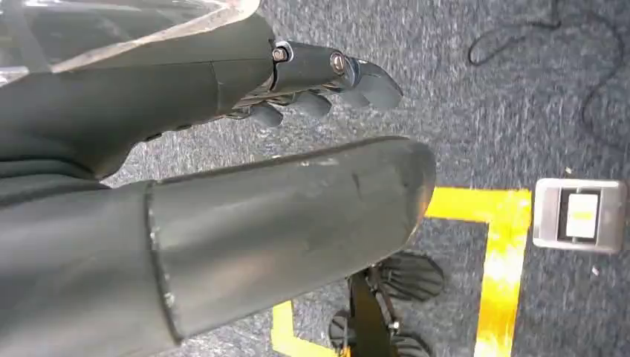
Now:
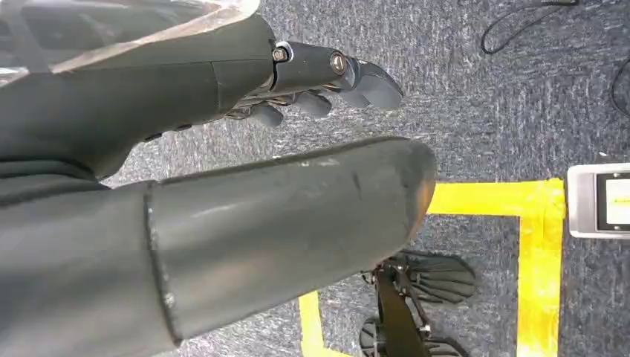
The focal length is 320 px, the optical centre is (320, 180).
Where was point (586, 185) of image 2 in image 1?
[551, 198]
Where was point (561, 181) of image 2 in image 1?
[529, 193]
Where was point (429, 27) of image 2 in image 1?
[420, 32]
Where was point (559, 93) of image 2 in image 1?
[535, 109]
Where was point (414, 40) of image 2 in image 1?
[404, 43]
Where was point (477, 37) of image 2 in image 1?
[464, 47]
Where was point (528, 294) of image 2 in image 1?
[490, 295]
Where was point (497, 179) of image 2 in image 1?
[471, 186]
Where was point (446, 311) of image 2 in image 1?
[414, 308]
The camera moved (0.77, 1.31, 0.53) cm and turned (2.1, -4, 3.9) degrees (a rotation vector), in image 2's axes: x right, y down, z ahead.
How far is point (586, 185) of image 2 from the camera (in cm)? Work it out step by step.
Same point in image 1: (551, 198)
Lens distortion: small
Corrected for the turn = (551, 198) rotated by (-2.1, 4, -3.9) degrees = (588, 194)
Parallax in y = 194 − 185 = 9 px, too small to triangulate
Depth ≈ 50.3 cm
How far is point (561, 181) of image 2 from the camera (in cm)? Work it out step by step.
Same point in image 1: (529, 193)
Lens distortion: small
Corrected for the turn = (529, 193) rotated by (-2.1, 4, -3.9) degrees = (564, 190)
Parallax in y = 190 − 181 = 9 px, too small to triangulate
Depth ≈ 52.1 cm
